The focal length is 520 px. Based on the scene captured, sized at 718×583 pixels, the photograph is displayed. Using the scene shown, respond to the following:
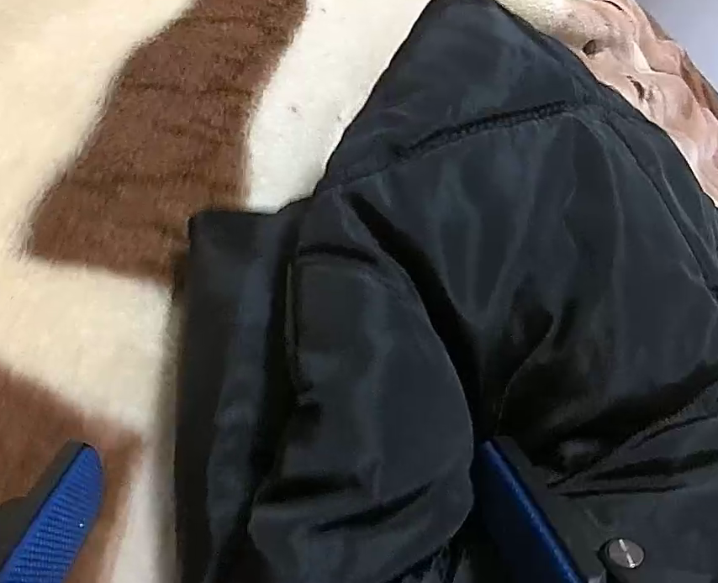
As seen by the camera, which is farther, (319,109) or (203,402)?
(319,109)

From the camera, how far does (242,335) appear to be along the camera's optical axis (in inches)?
4.66

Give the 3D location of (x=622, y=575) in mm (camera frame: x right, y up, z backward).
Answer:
(44, -44, -65)

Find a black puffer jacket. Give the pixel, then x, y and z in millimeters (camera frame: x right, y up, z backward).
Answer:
[526,314], at (43, -6, -127)

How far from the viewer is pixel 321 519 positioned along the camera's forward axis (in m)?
0.089

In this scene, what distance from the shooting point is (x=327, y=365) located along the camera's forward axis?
4.05 inches

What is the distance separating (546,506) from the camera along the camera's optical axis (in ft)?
0.285

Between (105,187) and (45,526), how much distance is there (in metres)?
0.107

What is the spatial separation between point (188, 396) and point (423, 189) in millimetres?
75

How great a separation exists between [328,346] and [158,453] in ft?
0.174

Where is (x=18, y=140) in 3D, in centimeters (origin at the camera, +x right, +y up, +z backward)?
(-10.9, 5.1, -13.6)

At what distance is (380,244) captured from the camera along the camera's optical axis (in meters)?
0.119

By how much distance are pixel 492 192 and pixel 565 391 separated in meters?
0.054

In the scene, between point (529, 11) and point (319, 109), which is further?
point (529, 11)

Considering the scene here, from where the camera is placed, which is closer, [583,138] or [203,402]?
[203,402]

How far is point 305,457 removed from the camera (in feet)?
0.310

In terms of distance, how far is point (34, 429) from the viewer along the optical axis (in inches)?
4.00

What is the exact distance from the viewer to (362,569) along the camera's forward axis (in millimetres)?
88
